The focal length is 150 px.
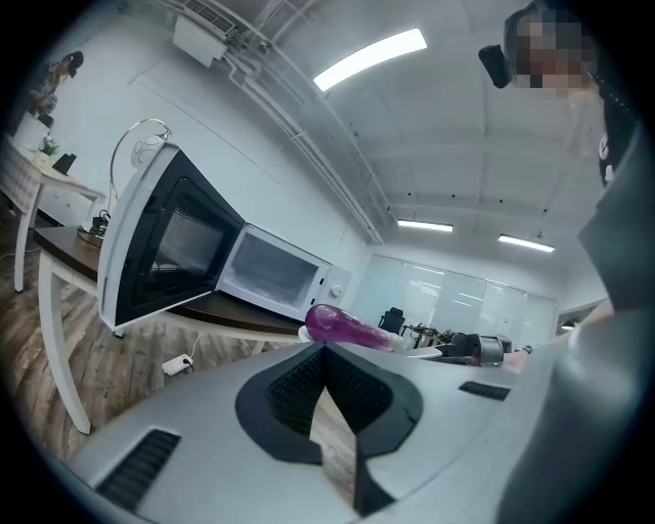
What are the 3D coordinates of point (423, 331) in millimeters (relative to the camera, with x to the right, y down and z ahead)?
(1804, 1316, 2523)

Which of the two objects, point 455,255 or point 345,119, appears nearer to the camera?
point 345,119

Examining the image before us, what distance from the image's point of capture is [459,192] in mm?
2634

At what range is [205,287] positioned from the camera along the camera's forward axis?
1.143 feet

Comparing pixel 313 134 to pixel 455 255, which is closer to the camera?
pixel 313 134

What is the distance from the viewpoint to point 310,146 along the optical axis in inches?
84.45

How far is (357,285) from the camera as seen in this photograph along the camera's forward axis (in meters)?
4.539

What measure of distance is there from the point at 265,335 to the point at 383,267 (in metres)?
4.232

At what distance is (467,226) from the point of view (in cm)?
312.8

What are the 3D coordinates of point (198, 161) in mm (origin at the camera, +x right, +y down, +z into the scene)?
(-1773, -1377, 1501)

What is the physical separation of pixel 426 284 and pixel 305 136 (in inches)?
160.07

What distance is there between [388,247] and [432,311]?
84.55 inches

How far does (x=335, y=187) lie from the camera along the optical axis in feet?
9.580

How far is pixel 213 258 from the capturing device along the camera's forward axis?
0.363 metres

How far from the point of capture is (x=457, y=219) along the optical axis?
10.185 ft

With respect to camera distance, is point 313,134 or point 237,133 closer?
point 237,133

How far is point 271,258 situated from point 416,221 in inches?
132.82

